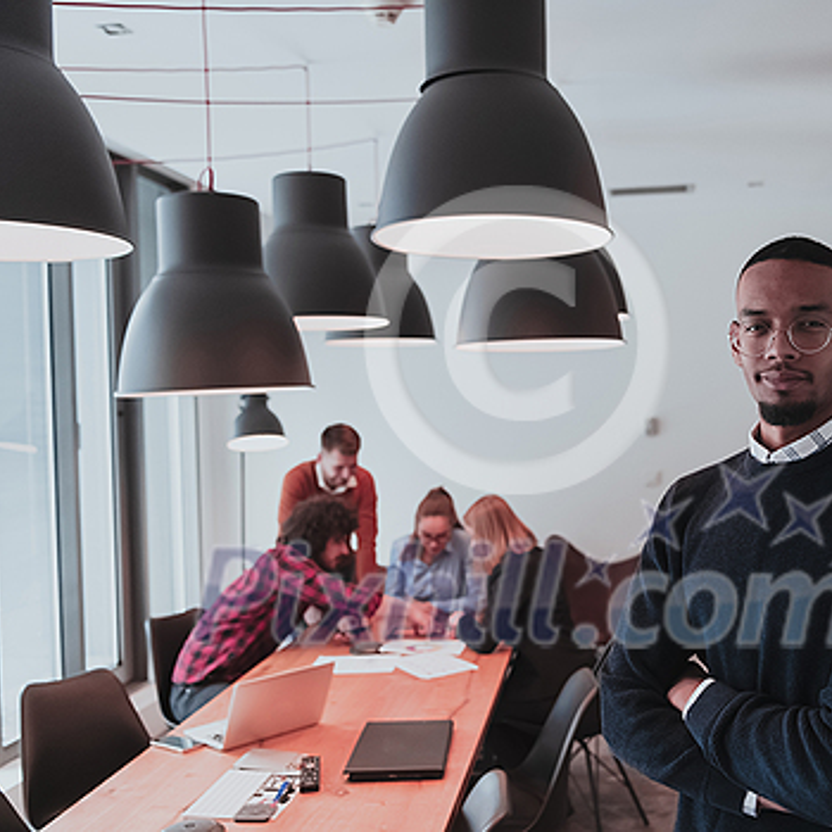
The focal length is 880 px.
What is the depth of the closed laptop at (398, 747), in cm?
243.0
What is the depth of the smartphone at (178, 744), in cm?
257.7
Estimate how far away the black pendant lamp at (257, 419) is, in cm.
439.8
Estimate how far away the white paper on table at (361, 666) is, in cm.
345.9
